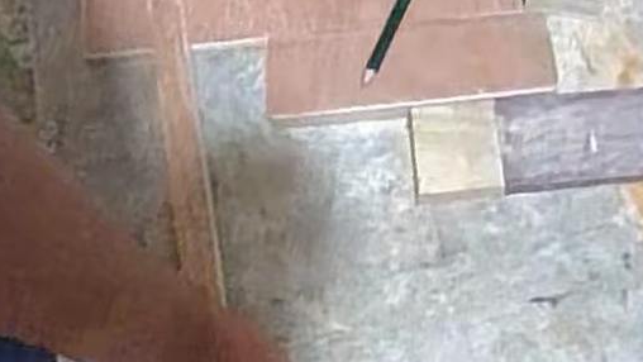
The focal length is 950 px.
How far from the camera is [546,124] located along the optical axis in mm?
499

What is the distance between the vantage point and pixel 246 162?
52.7 cm

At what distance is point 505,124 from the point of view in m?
0.501

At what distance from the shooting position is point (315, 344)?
48.7cm

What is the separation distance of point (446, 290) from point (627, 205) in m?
0.107

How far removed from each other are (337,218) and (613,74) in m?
0.176

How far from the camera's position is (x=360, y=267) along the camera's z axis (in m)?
0.500

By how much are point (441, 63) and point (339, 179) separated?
0.084 metres

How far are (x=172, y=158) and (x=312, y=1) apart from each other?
11.6 cm

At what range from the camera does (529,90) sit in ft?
1.659

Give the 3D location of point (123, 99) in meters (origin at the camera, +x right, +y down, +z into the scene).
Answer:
(-0.108, -0.046, 0.540)

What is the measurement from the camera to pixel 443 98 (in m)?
0.511

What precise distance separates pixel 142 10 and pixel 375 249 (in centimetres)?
18.4

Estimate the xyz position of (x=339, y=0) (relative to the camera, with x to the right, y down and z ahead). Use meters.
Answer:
(0.010, -0.102, 0.534)

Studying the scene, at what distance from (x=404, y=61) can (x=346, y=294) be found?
128 mm

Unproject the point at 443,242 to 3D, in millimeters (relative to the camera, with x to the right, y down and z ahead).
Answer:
(64, 32, 497)

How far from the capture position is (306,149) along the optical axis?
52.5cm

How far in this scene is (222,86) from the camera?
21.17 inches
